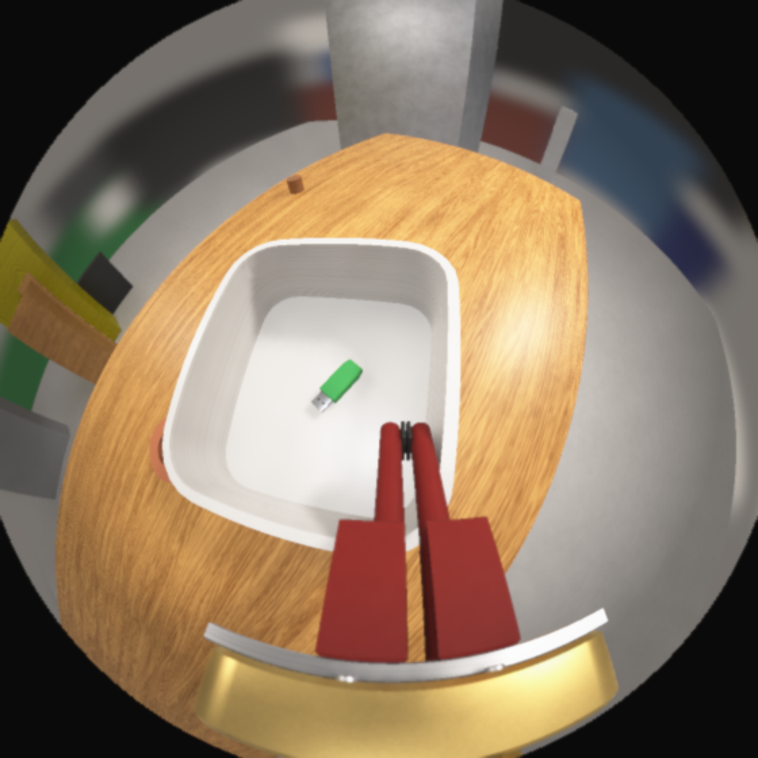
The approach depth from the fingertips to the cylinder at pixel (295, 184) is about 28cm.
Relative to where the gripper currently aims, the USB stick at pixel (337, 385) lies 5cm left and 1cm up.
Before approaching the cylinder at pixel (295, 184), the arm must first move 16cm left and 26cm up.
